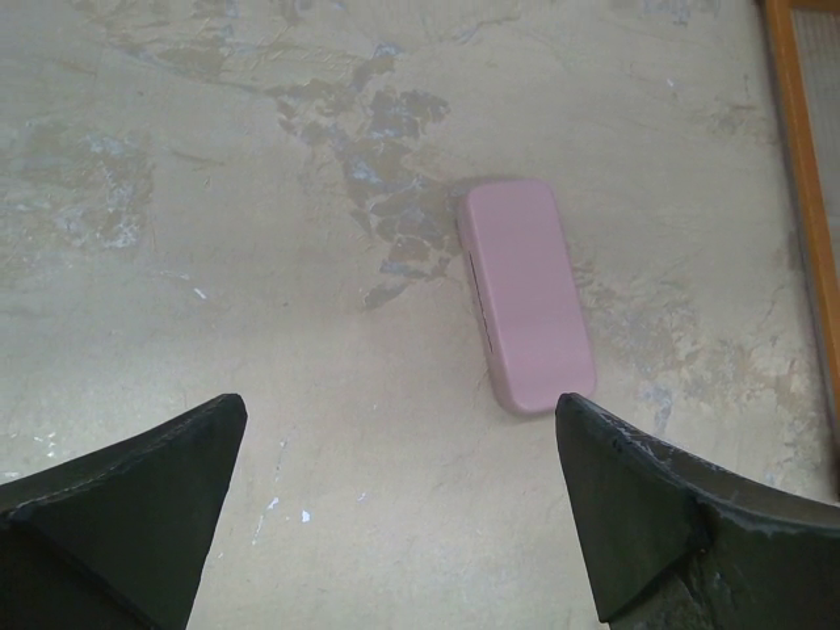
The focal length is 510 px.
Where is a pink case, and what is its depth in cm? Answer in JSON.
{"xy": [538, 348], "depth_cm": 35.0}
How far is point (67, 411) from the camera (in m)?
0.30
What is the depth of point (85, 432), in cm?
29.7
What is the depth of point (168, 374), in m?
0.31
